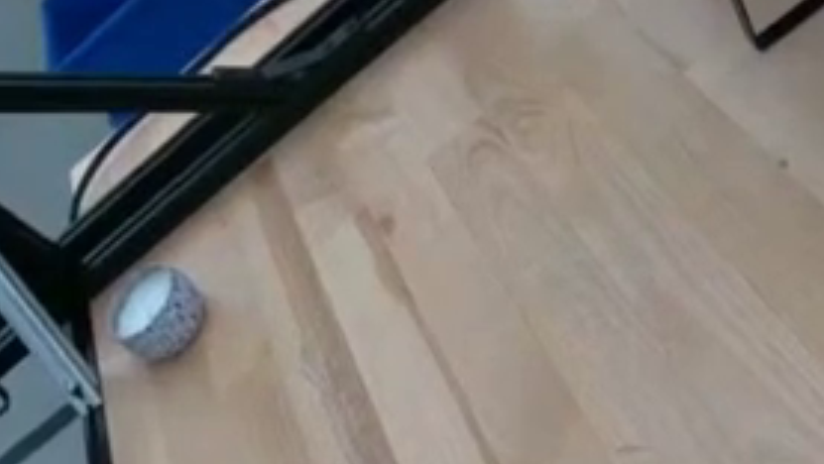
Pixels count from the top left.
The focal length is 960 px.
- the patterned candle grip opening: 6.1cm
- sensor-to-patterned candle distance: 62.8cm
